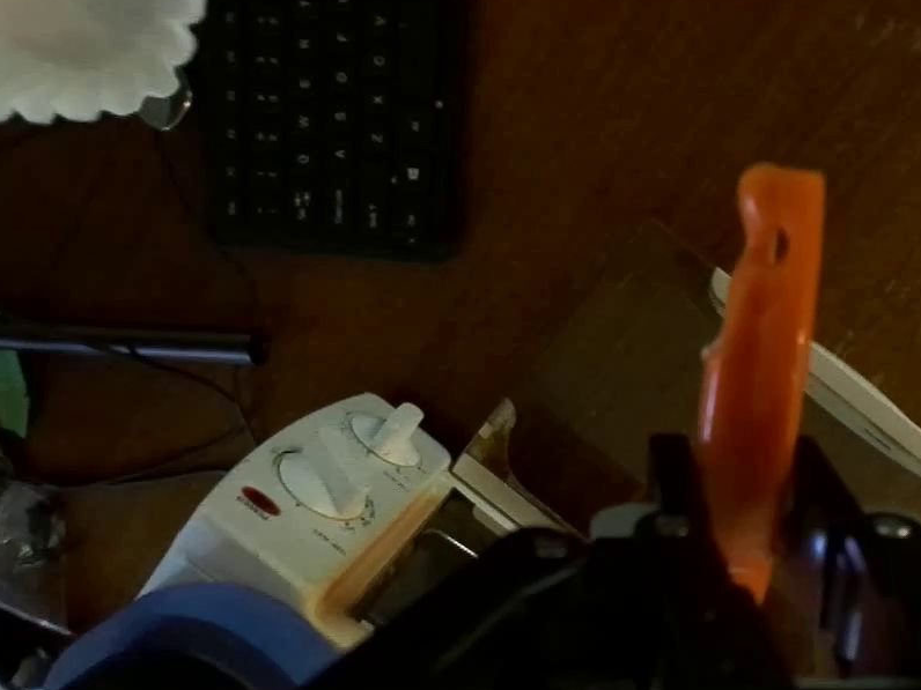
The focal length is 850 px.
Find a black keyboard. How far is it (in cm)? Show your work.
Location: (329, 91)
Opposite edges: (204, 121), (461, 121)
Size in the image = 461 - 204 = 257 px
Actual size ≈ 13.5 cm
Depth = focal length × actual size / size in the image = 850 × 13.5 / 257 = 44.6 cm
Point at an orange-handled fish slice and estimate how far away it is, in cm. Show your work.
Location: (756, 366)
Opposite edges: (704, 374), (801, 388)
Size in the image = √((801 - 704)² + (388 - 374)²) = 98 px
Actual size ≈ 1.7 cm
Depth = focal length × actual size / size in the image = 850 × 1.7 / 98 = 14.7 cm
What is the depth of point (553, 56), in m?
0.439
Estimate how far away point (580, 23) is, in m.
0.434
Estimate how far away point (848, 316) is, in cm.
45.1
